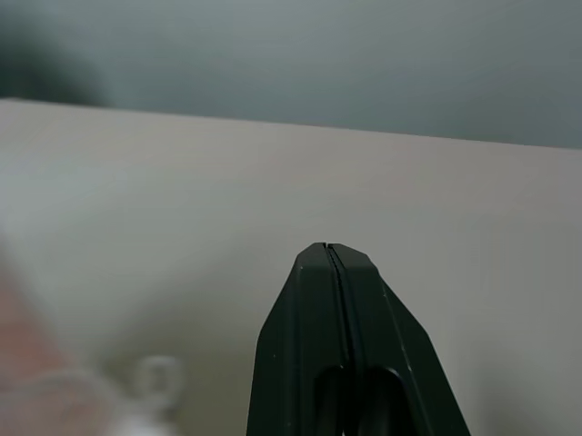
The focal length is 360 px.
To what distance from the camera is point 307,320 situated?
6.3cm

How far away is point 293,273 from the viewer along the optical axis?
0.075 m

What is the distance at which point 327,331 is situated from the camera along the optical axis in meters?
0.062

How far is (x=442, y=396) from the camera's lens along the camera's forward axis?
0.056 m

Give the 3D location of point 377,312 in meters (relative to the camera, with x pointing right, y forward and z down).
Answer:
(0.017, 0.066, 0.018)

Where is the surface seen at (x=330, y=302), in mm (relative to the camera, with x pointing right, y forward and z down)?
(8, 67, 16)

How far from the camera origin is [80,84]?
0.914 meters

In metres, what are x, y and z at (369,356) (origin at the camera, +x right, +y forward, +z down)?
(0.014, 0.059, 0.023)

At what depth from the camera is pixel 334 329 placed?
0.062 meters

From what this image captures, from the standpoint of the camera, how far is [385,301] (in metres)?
0.069

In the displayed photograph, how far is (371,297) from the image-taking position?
2.70 inches

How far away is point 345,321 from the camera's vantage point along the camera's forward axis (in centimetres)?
6.5
